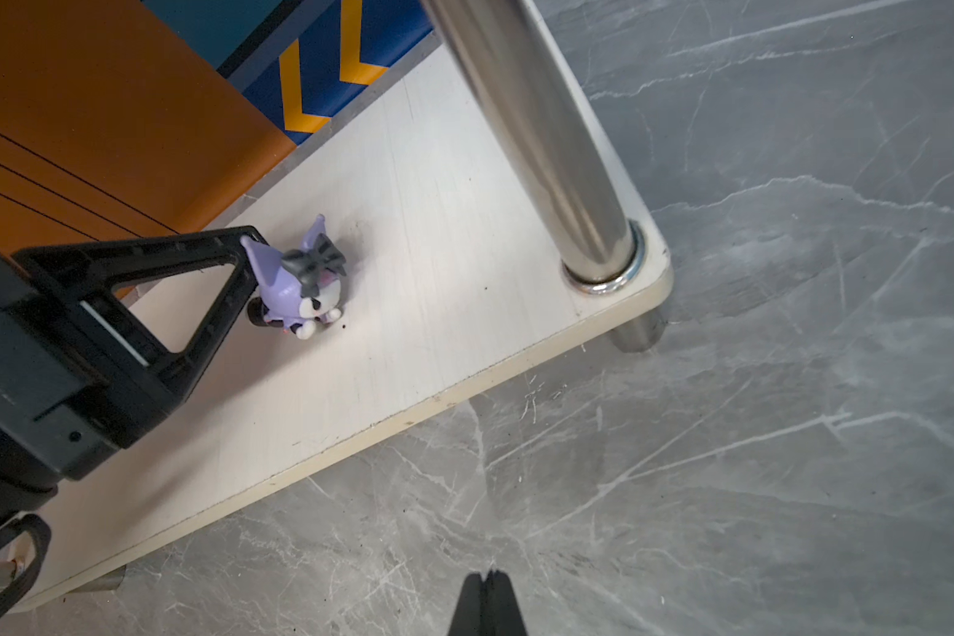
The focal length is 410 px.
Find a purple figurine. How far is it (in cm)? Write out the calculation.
Pixel: (297, 301)
Endpoints: (257, 281), (345, 274)
Apparent size = √((345 - 257)² + (281 - 274)²) = 88 px
Actual size ≈ 4.2 cm
Depth = focal length × actual size / apparent size = 410 × 4.2 / 88 = 19.6 cm
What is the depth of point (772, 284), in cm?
18.4
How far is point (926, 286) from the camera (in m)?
0.16
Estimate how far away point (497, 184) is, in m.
0.19
